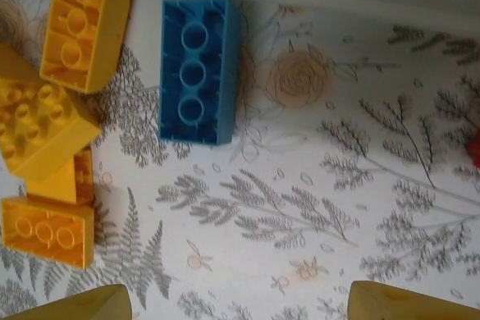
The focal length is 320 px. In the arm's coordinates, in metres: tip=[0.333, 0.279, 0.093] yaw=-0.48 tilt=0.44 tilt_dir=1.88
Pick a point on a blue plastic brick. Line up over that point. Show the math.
Blue plastic brick: pixel (203, 27)
Spot straight below the gripper: (284, 224)
Gap right in the image: about -0.032 m
Gap up in the image: about 0.095 m
Image right, in the arm's axes = (cos(yaw), sin(yaw)) = (cos(-0.48), sin(-0.48)) = (0.887, -0.462)
Image up, in the arm's axes = (-sin(yaw), cos(yaw)) = (0.462, 0.887)
Move = gap right * image right + gap up * image up = -0.032 * (0.887, -0.462) + 0.095 * (0.462, 0.887) = (0.016, 0.099) m
Target = tip + move = (0.333, 0.279) + (0.016, 0.099) = (0.349, 0.378) m
Distance to move = sqrt(0.016^2 + 0.099^2) = 0.100 m
Lined up before the move (within 0.02 m)? 0.100 >= 0.02, so no
